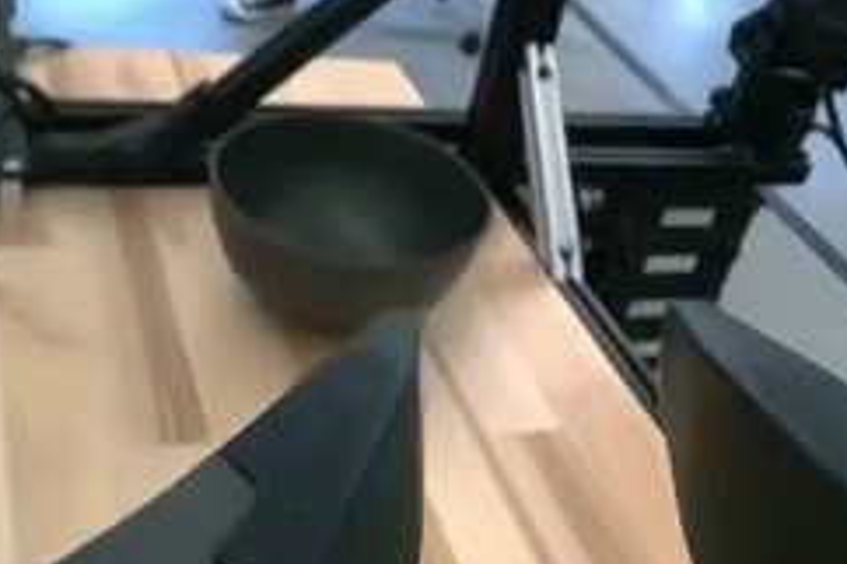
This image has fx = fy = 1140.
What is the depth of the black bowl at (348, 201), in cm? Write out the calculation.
True size ≈ 14.4 cm
Edges: (215, 224), (488, 224)
Size in the image = 488 - 215 = 273 px
Depth = focal length * true size / size in the image = 1140 * 14.4 / 273 = 60.1 cm
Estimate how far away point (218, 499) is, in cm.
6.8
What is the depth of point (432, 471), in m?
0.530
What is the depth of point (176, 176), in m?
0.694
